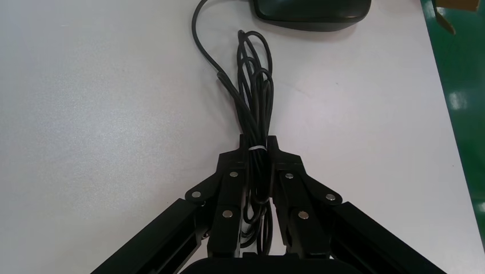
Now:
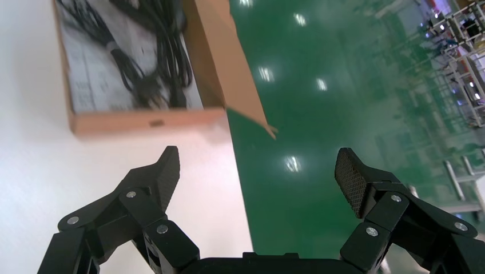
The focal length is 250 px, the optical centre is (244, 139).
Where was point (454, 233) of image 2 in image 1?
on the gripper
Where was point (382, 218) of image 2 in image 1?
on the gripper
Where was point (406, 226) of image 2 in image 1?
on the gripper
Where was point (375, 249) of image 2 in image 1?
on the gripper
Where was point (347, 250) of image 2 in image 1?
on the gripper
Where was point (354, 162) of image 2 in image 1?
on the gripper
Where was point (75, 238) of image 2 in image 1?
on the gripper
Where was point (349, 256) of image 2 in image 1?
on the gripper
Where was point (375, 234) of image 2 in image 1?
on the gripper
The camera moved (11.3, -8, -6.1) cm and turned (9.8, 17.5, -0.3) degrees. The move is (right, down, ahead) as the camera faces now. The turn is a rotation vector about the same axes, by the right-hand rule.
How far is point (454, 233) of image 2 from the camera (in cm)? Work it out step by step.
Same point in image 1: it moves with the camera, so can't triangulate
Depth ≈ 8.6 cm
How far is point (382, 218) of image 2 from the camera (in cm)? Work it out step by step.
Same point in image 1: it moves with the camera, so can't triangulate
Depth ≈ 9.0 cm
